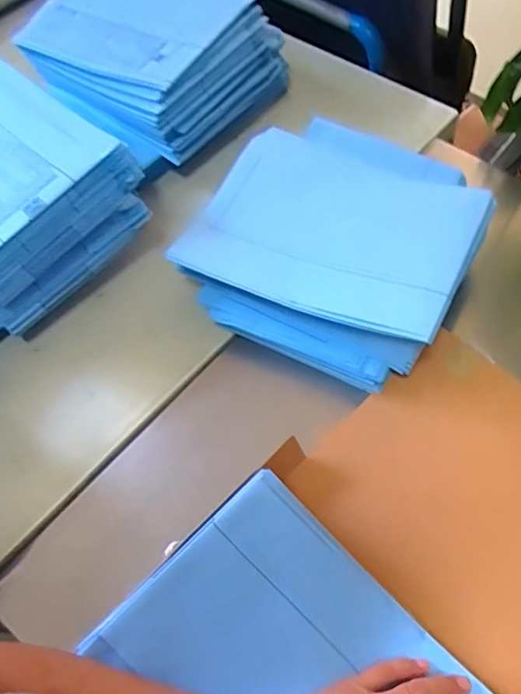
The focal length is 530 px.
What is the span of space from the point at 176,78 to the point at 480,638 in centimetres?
71.9

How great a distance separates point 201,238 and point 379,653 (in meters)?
0.457

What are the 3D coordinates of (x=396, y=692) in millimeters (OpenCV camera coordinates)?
(106, 269, 374)

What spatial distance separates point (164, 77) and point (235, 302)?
32.2cm

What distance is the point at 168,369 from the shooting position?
24.48 inches

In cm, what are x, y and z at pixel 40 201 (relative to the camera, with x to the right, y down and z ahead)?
(-21.7, -14.2, 59.3)

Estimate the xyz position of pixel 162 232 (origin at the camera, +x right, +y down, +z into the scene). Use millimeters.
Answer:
(-129, -153, 786)

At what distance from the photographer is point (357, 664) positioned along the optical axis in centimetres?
39.6

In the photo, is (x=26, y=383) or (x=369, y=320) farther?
(x=26, y=383)

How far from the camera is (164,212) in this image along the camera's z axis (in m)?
0.789

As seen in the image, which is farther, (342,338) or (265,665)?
(342,338)

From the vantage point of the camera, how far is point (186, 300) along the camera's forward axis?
2.095ft

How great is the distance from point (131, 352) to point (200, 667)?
35.3 cm

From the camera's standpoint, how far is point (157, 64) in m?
0.730

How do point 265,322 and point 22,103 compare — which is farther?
point 22,103

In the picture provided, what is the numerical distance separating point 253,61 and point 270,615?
0.685 m

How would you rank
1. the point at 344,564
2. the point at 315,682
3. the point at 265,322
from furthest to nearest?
the point at 265,322
the point at 344,564
the point at 315,682

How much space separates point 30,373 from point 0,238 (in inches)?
6.40

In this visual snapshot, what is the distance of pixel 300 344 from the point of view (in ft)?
1.953

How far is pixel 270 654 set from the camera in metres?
0.405

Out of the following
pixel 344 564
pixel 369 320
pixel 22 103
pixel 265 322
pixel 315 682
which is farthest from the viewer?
pixel 22 103

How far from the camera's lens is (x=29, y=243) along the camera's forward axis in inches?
23.44

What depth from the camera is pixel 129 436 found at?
1.976 ft
